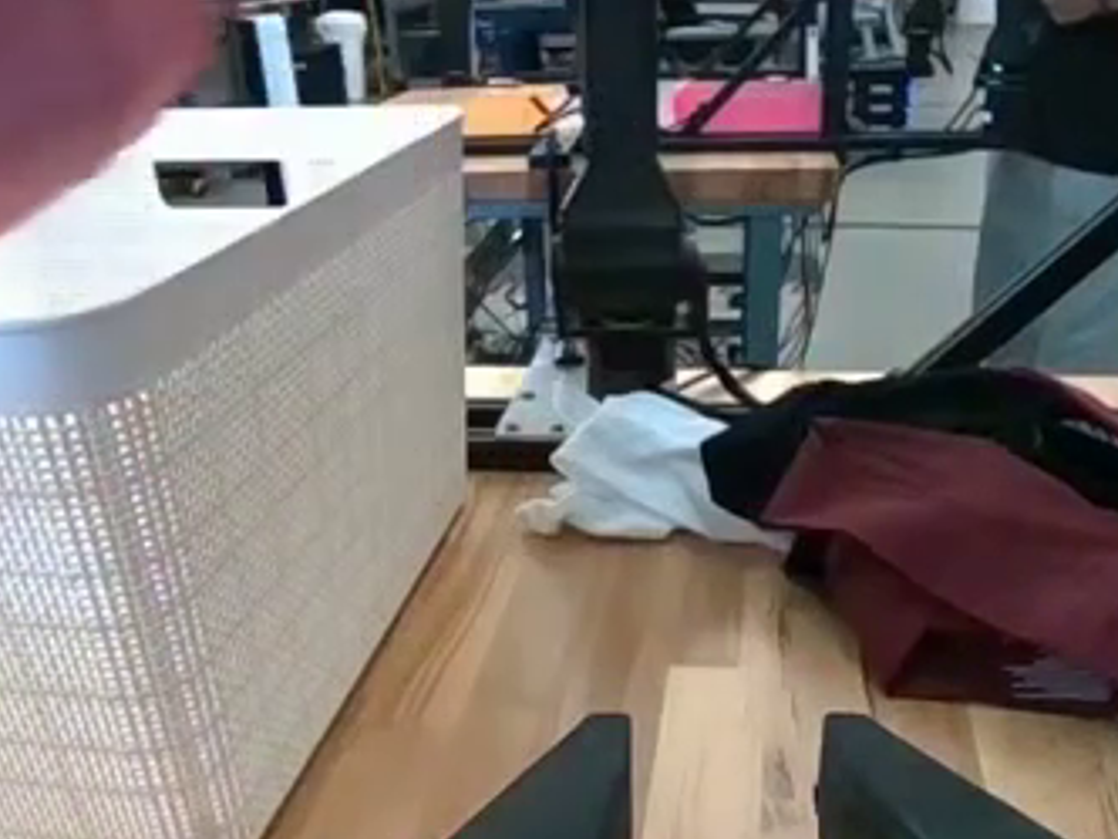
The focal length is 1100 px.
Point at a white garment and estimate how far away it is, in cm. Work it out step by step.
Pixel: (634, 496)
Edges: (652, 537), (660, 399)
Span in pixels = √((660 - 652)² + (537 - 399)²) = 138 px
True span ≈ 8.2 cm
Depth = focal length · true span / span in pixels = 1100 · 8.2 / 138 = 65.4 cm
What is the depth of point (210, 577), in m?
0.348
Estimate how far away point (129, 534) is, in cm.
30.8
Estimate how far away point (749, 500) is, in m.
0.587
